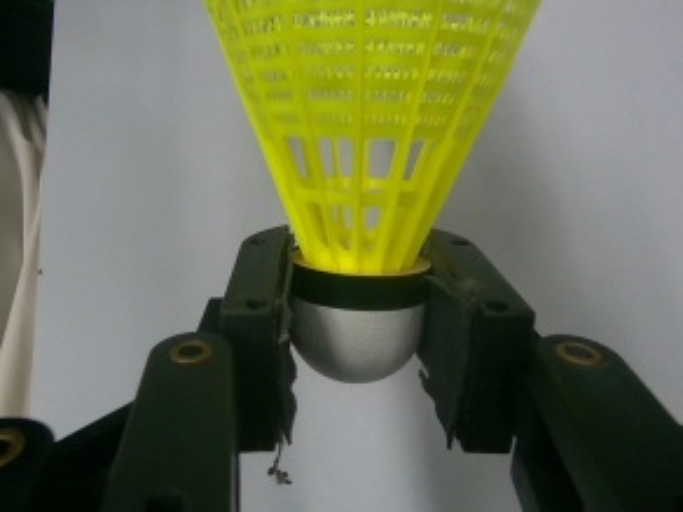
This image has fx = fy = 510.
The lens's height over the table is 203 millimeters.
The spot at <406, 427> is 0 millimeters above the table.
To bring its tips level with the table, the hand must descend 94 millimeters.
